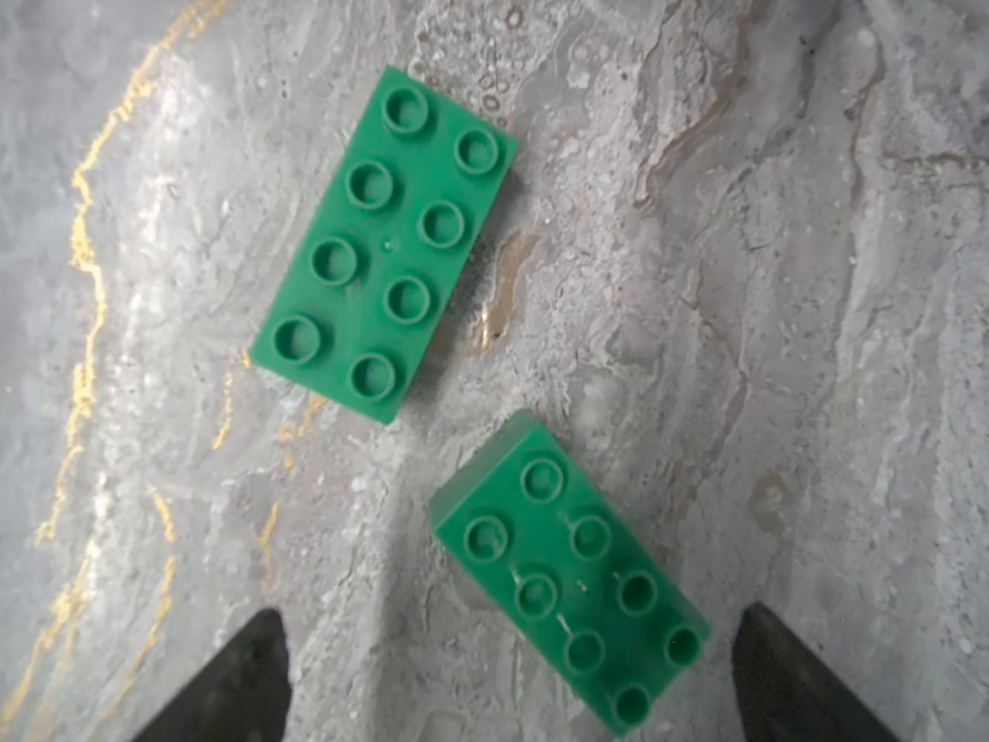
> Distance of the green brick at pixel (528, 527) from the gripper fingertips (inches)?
The separation between the fingertips and the green brick at pixel (528, 527) measures 1.4 inches.
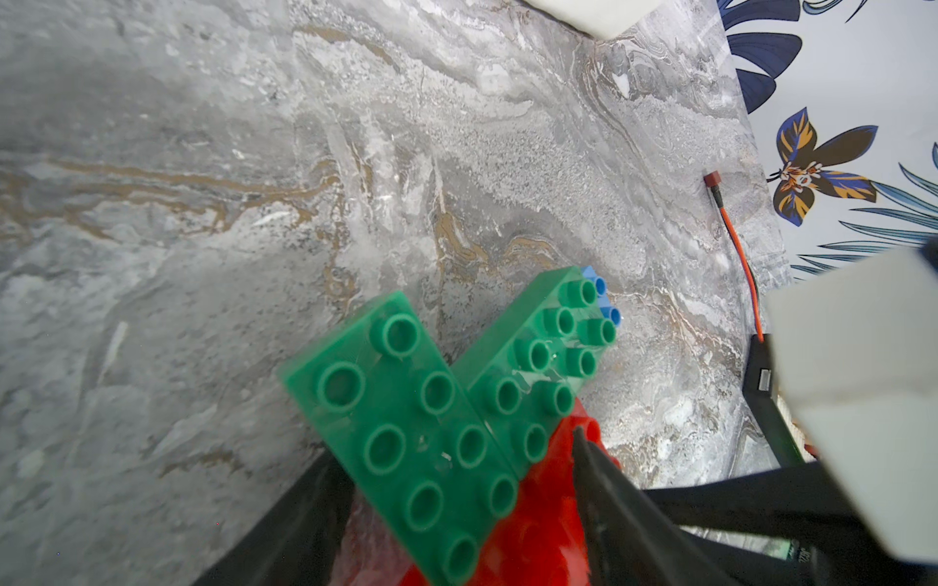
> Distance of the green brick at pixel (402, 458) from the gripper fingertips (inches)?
The separation between the fingertips and the green brick at pixel (402, 458) measures 1.2 inches.
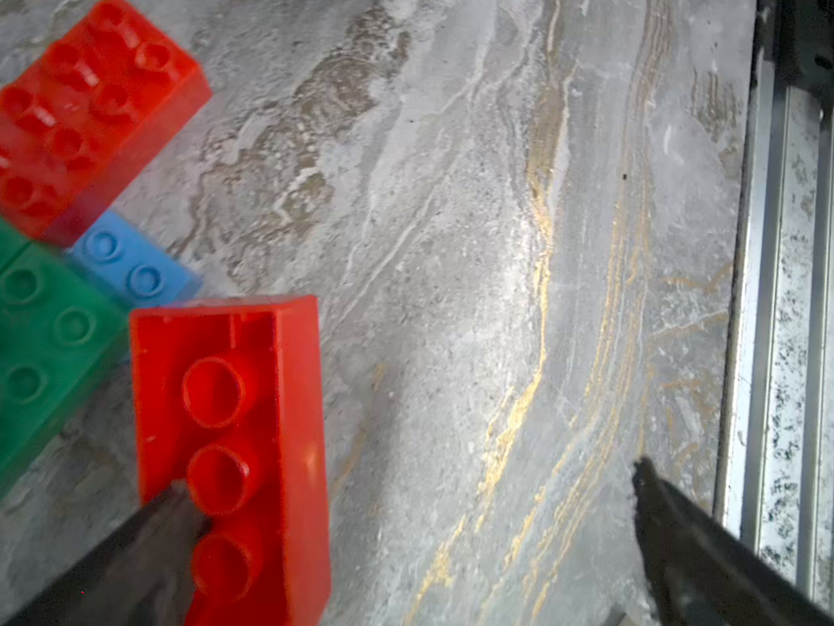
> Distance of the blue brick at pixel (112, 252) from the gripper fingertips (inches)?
The separation between the fingertips and the blue brick at pixel (112, 252) measures 4.5 inches.
